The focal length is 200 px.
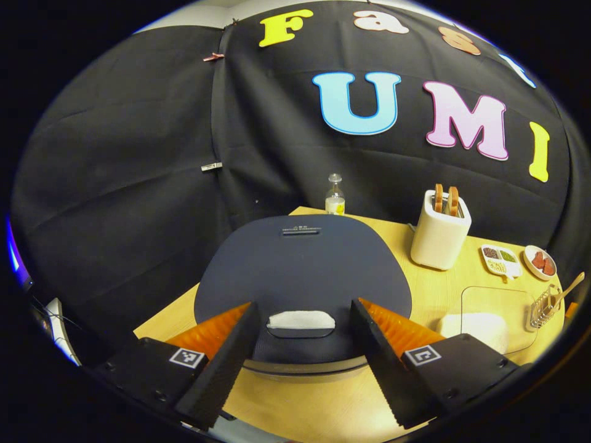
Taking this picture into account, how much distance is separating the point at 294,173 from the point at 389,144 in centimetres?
40.2

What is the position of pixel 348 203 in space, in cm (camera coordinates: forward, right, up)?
(73.7, 20.2, 8.0)

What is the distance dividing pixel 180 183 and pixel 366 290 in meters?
0.850

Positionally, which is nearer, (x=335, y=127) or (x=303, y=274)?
(x=303, y=274)

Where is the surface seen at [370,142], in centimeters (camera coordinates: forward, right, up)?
(60.9, 26.1, 32.0)

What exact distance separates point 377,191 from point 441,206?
0.305 meters

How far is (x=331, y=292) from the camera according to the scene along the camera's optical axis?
0.161 metres

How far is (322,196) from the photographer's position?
2.550ft

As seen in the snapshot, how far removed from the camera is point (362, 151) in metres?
0.637

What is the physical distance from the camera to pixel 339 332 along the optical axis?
125mm

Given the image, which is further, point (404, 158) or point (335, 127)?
point (335, 127)

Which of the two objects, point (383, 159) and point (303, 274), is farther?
point (383, 159)

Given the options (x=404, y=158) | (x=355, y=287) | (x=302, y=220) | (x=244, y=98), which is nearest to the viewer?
(x=355, y=287)

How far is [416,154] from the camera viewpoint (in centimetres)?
54.8

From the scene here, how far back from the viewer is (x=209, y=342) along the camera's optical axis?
78 mm

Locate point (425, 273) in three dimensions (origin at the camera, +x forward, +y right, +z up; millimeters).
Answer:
(403, 328, -149)

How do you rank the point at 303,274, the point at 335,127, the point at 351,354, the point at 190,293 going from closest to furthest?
the point at 351,354 → the point at 303,274 → the point at 190,293 → the point at 335,127

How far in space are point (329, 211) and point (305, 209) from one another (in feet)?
0.647

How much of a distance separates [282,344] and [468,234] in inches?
31.95

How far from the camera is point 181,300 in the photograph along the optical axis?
374 millimetres

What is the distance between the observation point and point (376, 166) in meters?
0.635

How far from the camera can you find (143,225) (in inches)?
23.96

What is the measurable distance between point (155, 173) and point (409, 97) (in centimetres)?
100.0
